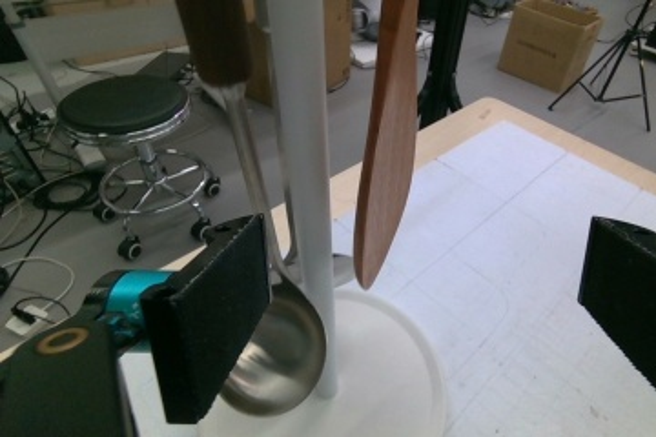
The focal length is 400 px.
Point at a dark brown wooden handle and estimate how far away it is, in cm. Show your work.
Location: (217, 40)
Opposite edges: (189, 44), (247, 37)
Apparent size = sqrt((247 - 189)^2 + (44 - 37)^2) = 58 px
Physical size: about 1.6 cm
Distance from the camera = focal length * physical size / apparent size = 400 * 1.6 / 58 = 11.0 cm
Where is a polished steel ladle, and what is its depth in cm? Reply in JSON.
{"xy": [276, 352], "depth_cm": 21.7}
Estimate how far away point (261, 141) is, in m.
1.688
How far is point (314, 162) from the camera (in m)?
0.175
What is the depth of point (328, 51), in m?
1.903
